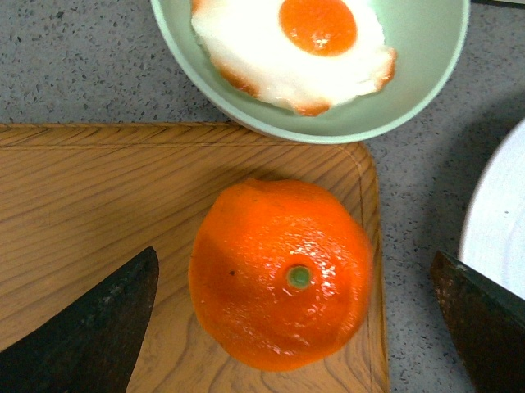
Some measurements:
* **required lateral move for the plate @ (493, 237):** right
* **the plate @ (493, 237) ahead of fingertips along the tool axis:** 55mm
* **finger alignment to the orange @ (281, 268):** 4mm to the left, 5mm down
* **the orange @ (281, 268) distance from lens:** 106mm
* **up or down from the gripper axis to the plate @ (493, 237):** down
